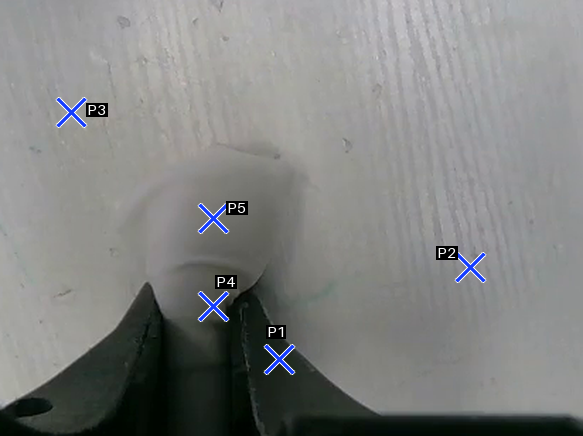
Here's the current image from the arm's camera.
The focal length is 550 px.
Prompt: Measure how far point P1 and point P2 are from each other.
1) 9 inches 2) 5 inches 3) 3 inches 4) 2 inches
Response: 3

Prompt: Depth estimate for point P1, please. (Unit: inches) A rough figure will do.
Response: 4 inches

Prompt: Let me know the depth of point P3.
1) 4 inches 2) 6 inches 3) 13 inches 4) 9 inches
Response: 2

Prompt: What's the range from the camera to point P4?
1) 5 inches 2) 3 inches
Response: 1

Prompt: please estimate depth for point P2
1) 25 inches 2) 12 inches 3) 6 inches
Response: 3

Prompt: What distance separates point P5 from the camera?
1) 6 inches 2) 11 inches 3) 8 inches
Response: 1

